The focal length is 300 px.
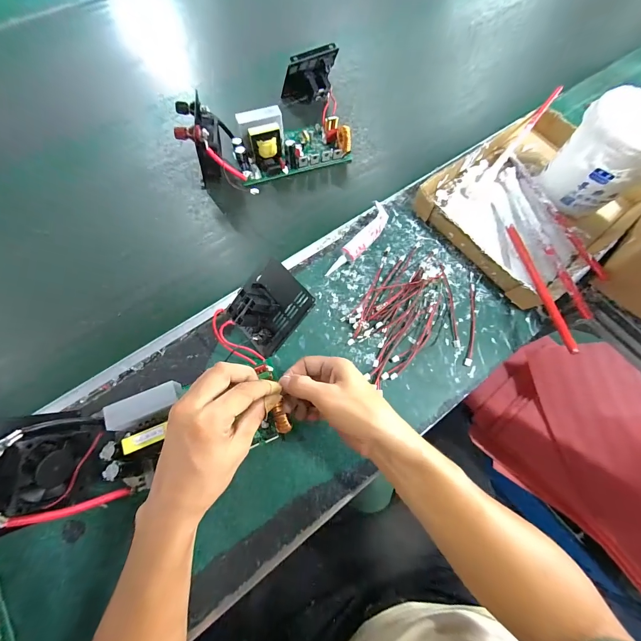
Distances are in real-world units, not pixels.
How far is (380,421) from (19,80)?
124.7 centimetres

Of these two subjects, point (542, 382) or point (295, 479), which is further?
point (542, 382)

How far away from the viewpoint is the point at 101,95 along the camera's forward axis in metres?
1.018

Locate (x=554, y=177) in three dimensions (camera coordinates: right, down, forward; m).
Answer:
(0.365, -0.224, 0.470)

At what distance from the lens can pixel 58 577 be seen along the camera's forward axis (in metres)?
0.303

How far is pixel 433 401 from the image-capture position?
37.0cm

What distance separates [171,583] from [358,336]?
29.1 cm

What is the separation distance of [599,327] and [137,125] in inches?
60.96

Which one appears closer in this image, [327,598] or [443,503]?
[443,503]

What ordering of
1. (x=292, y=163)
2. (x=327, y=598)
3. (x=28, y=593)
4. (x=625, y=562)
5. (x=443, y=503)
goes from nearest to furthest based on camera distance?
(x=443, y=503)
(x=28, y=593)
(x=327, y=598)
(x=292, y=163)
(x=625, y=562)

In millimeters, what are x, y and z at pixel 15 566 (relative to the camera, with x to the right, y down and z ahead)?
(-309, 249, 304)

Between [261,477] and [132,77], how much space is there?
1386 millimetres

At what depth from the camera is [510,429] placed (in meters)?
0.796

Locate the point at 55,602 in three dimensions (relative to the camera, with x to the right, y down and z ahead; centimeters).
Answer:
(-26.2, 27.8, 29.6)

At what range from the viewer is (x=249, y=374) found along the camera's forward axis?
0.285m

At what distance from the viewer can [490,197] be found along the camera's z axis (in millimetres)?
482

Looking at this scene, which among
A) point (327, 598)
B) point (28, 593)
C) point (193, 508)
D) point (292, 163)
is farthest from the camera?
point (292, 163)

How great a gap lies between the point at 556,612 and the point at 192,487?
12.15 inches

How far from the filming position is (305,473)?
1.106ft

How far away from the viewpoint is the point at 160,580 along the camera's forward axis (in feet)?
0.749

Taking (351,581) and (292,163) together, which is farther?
(292,163)

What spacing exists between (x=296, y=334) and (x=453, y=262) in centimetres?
25.4

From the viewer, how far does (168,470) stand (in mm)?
240
